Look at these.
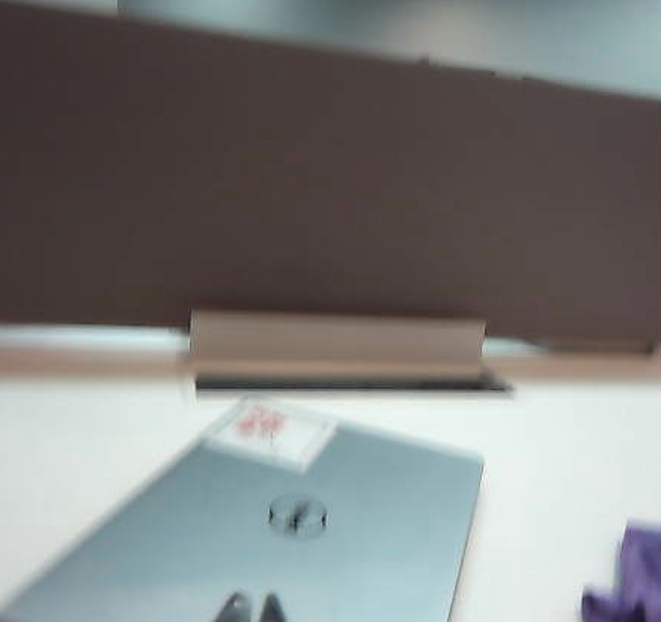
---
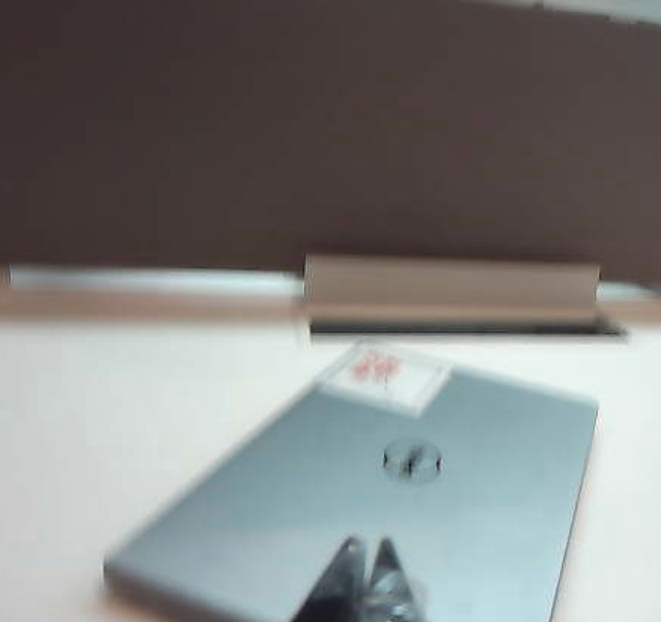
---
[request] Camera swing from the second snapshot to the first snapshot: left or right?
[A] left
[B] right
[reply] B
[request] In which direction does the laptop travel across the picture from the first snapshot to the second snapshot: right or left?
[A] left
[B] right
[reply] B
